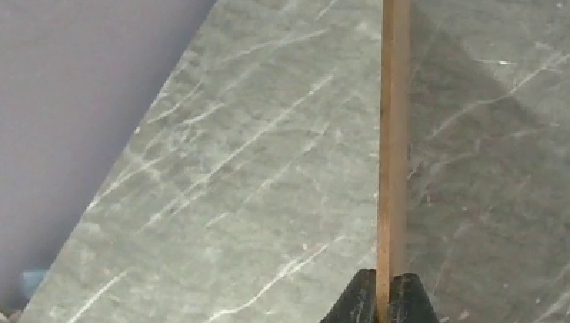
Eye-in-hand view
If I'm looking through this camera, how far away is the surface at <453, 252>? about 40.5 centimeters
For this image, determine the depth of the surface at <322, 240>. about 44.9 centimeters
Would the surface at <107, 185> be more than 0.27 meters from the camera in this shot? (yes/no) yes
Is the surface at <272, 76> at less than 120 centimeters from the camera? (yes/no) yes
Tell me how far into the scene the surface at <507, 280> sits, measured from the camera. about 38.3 centimeters
